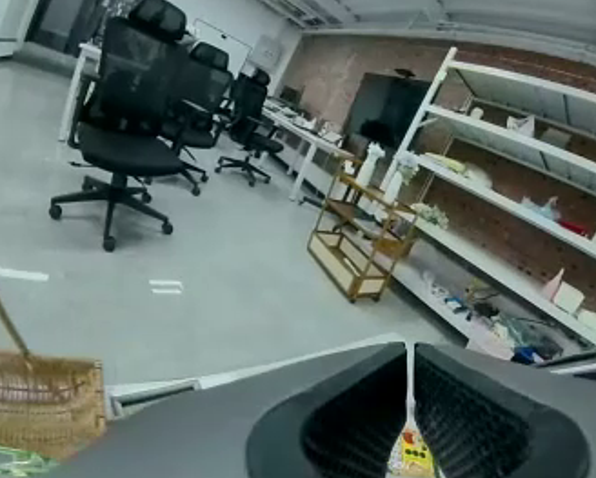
What's the z-distance of the point at [357, 71] from the camera? I need it in feet. Roughly is fine. Return JSON. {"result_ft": 11}
i need the depth for the point at [295, 73]
I need it in feet. Roughly is fine. Return JSON. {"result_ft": 16}
i need the depth for the point at [337, 144]
I need it in feet. Roughly is fine. Return JSON. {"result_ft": 10}
